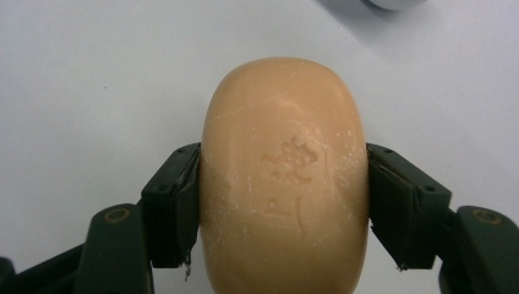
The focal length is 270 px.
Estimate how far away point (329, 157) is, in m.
0.078
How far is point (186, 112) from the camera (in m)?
0.188
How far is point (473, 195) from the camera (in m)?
0.203
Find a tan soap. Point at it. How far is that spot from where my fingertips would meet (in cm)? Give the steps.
Where the fingertips would meet: pixel (280, 162), depth ≈ 11.2 cm
Tan soap: pixel (283, 161), depth ≈ 7.6 cm
Ahead = object depth - fingertip depth = 7.6 - 11.2 = -3.6 cm
Right of the fingertips ≈ -0.2 cm
Down from the fingertips ≈ -0.2 cm
Distance = sqrt(ahead^2 + right^2 + down^2) = sqrt((-3.6)^2 + (-0.2)^2 + (-0.2)^2) = 3.6 cm
